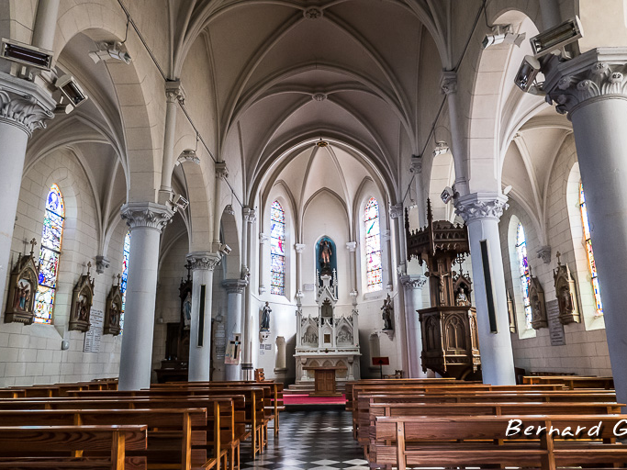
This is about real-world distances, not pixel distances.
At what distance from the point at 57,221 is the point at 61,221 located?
28 centimetres

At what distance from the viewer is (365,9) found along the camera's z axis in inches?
558

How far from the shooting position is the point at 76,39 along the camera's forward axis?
32.3 feet

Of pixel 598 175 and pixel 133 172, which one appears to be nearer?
pixel 598 175

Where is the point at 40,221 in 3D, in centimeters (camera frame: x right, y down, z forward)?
(-762, -37, 1384)

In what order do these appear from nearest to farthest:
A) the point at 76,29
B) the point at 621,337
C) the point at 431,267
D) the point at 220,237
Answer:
the point at 621,337
the point at 76,29
the point at 431,267
the point at 220,237

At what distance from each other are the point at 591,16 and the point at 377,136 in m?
14.3

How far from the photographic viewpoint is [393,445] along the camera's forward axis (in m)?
4.05

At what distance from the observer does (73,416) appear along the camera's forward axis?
3.55 meters

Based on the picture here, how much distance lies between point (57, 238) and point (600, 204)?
1475 centimetres

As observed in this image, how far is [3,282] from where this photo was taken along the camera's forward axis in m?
5.06

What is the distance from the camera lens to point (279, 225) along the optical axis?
2673 centimetres

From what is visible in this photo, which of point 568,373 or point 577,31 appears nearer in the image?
point 577,31

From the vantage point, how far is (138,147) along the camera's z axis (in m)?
9.90

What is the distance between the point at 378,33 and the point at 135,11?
25.4ft

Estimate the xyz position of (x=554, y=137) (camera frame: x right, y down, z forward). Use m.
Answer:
(6.87, -2.79, 14.04)

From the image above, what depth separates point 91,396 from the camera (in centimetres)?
679

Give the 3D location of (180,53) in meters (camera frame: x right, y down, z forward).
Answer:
(-2.99, -4.08, 11.12)

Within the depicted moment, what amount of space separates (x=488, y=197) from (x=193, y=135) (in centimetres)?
738

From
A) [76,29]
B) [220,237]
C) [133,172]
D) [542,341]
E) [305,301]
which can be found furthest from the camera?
[305,301]

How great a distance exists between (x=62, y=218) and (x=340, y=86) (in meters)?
10.5

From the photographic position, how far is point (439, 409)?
438cm

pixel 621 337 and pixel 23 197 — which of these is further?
pixel 23 197
